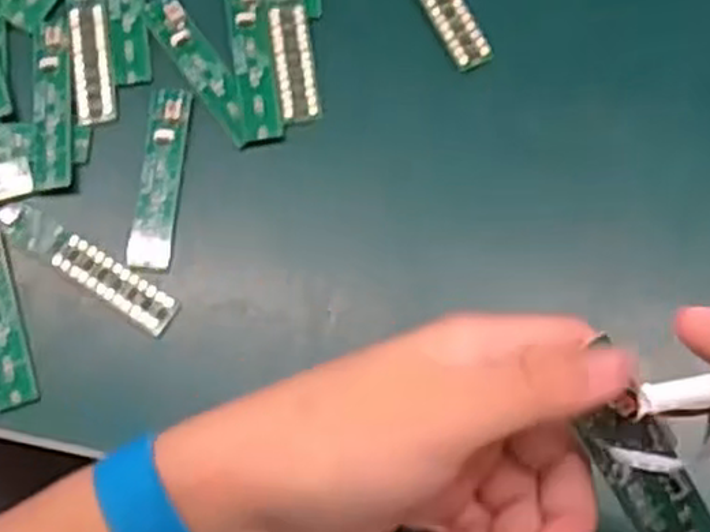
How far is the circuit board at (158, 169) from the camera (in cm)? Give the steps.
Endpoints: (171, 88), (146, 270)
Actual span ≈ 8.0 cm
Span in pixels = sqrt((171 - 146)^2 + (270 - 88)^2) = 184 px
Focal length ≈ 940 px
Depth = focal length * actual span / span in pixels = 940 * 8.0 / 184 = 40.9 cm
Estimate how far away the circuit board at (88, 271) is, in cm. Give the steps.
Endpoints: (0, 208), (171, 322)
Actual span ≈ 8.7 cm
Span in pixels = sqrt((171 - 0)^2 + (322 - 208)^2) = 206 px
Depth = focal length * actual span / span in pixels = 940 * 8.7 / 206 = 39.7 cm
